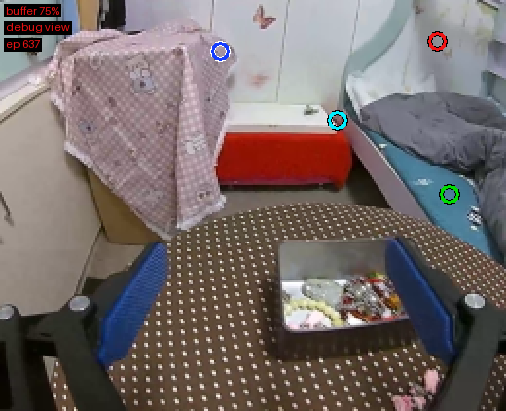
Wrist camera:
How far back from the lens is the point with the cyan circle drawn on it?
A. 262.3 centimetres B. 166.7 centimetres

B. 166.7 centimetres

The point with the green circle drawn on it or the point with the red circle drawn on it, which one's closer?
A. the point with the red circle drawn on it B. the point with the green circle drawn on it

B. the point with the green circle drawn on it

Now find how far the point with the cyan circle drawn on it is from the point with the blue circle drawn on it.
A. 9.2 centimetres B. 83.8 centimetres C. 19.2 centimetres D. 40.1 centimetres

B. 83.8 centimetres

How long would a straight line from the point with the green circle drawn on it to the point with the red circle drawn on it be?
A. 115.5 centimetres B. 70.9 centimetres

A. 115.5 centimetres

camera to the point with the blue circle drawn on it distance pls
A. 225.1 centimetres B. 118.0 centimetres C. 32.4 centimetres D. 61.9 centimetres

B. 118.0 centimetres

